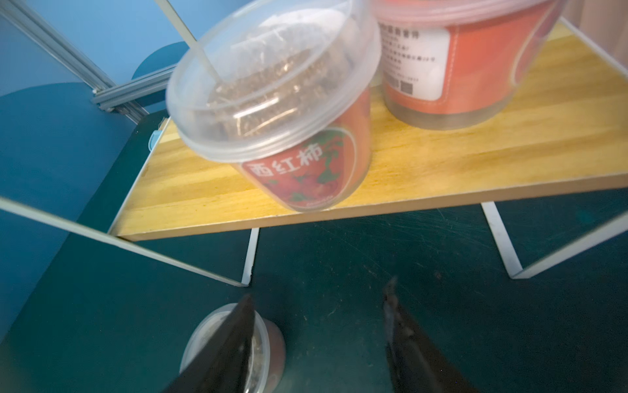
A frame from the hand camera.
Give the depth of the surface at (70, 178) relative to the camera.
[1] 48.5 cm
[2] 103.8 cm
1

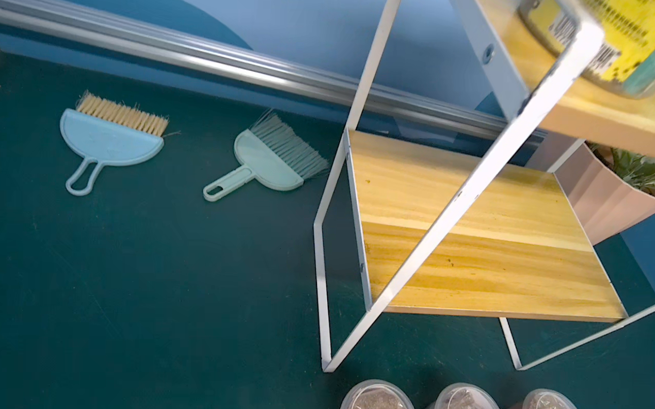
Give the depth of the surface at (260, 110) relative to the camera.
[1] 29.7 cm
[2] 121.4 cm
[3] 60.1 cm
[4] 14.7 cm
3

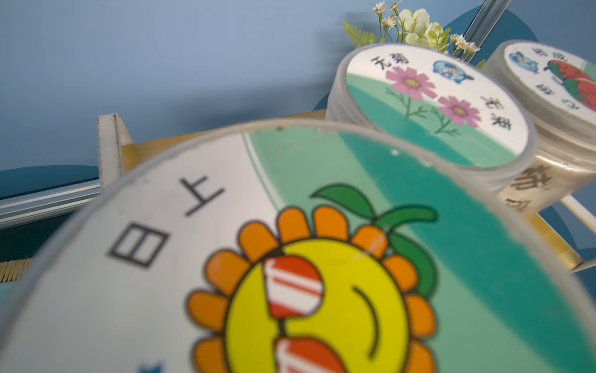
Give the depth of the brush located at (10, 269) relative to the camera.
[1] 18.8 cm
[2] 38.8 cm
2

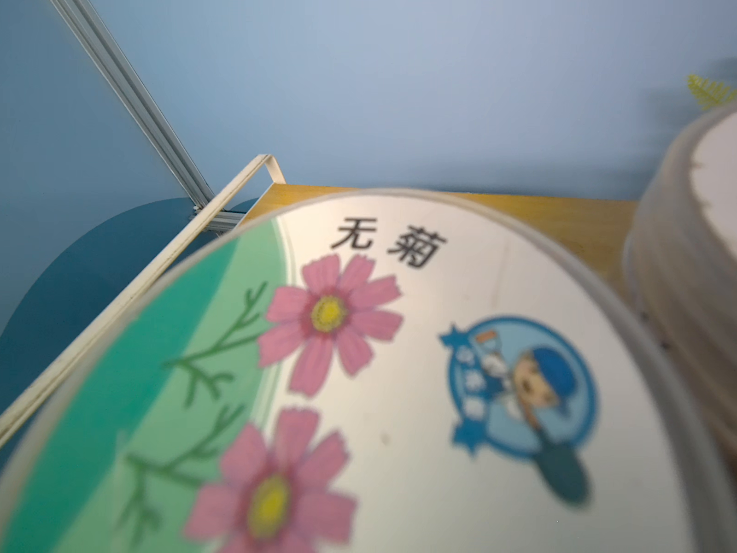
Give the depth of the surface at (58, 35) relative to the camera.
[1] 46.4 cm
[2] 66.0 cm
1

